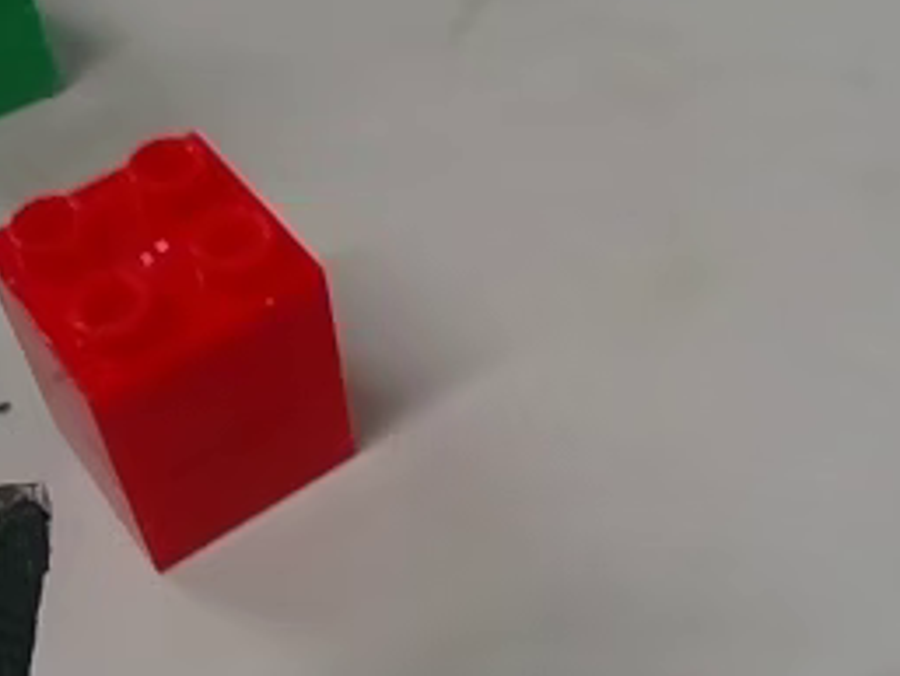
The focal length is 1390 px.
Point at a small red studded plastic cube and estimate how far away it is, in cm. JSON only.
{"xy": [166, 306], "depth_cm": 15.1}
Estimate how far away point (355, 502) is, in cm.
17.1
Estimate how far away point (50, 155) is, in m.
0.217
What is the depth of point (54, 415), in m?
0.180
